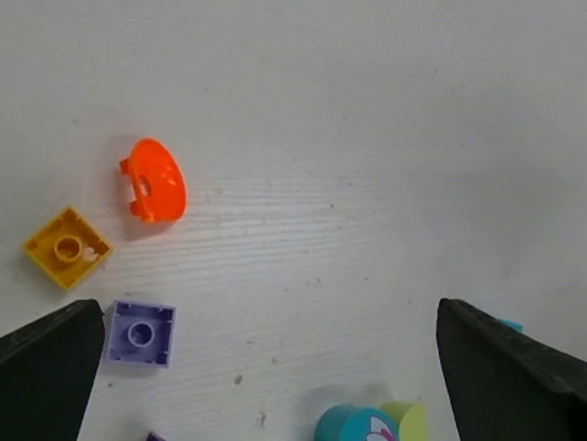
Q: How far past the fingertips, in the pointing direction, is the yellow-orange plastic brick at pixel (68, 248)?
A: approx. 101mm
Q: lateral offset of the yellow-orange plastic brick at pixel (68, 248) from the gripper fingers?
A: 106mm to the left
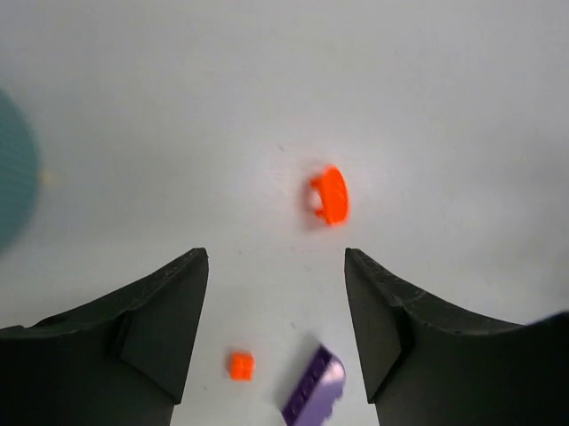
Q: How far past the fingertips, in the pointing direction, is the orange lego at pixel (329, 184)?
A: approx. 113mm
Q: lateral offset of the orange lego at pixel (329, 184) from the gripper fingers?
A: 40mm to the right
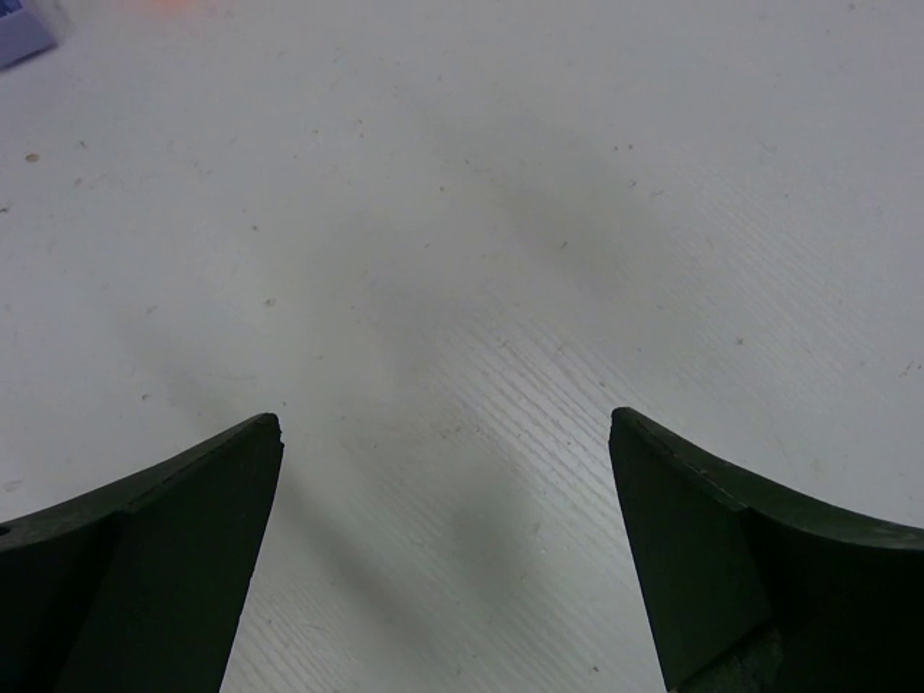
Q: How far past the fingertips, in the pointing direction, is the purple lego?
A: approx. 190mm
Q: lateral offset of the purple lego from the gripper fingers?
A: 189mm to the left
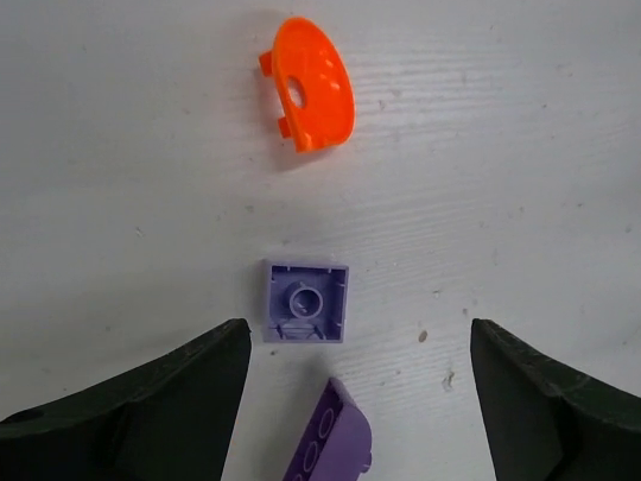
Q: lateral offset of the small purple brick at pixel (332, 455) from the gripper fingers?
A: 11mm to the left
